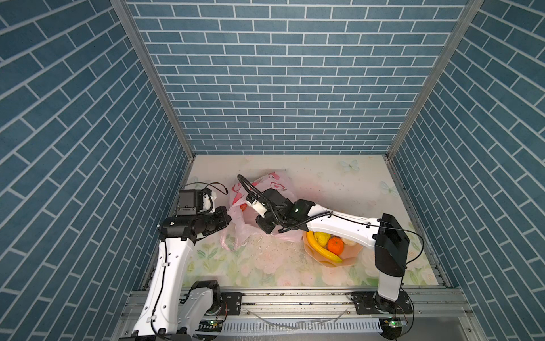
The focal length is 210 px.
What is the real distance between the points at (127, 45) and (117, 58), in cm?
8.2
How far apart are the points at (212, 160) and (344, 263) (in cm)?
88.3
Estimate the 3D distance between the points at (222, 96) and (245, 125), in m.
0.18
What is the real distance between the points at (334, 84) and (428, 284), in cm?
90.2
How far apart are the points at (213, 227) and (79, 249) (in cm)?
35.7
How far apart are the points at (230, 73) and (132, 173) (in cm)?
56.0
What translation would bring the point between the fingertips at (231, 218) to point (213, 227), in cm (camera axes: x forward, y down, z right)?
-12.1, 0.1, -2.5
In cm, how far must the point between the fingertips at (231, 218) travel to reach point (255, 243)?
20.5
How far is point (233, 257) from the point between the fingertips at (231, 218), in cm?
20.8
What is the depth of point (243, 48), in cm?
82.2
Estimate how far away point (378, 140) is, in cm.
120.1
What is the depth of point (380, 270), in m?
0.51
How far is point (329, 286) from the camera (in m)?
0.80
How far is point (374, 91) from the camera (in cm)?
97.0
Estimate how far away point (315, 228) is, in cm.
55.6
